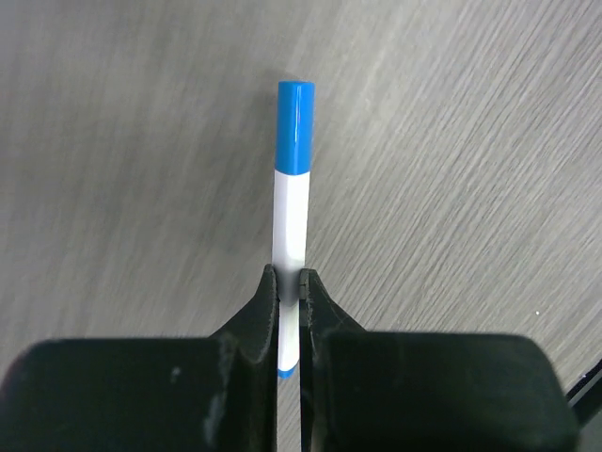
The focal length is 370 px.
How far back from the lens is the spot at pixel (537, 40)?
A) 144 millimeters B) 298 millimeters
A)
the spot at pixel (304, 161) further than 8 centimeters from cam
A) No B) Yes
B)
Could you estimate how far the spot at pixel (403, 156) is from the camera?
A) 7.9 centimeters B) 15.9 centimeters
B)
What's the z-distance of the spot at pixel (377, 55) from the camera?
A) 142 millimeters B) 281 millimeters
A)
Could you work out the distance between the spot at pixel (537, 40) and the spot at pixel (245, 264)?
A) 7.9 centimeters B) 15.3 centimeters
B)
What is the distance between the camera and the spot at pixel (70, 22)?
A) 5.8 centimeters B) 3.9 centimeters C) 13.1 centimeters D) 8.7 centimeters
C)
